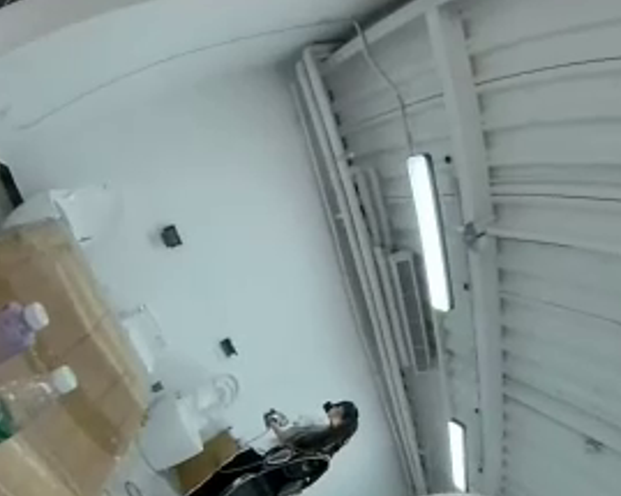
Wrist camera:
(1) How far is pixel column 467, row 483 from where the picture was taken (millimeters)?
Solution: About 2879 mm
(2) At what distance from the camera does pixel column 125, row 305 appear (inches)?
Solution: About 106.5 in
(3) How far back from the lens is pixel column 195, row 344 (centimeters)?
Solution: About 294.4 cm
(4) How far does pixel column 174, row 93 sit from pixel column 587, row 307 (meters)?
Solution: About 3.306 m
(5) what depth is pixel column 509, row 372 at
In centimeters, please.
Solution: About 246.5 cm
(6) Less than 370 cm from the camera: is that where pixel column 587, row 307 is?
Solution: Yes
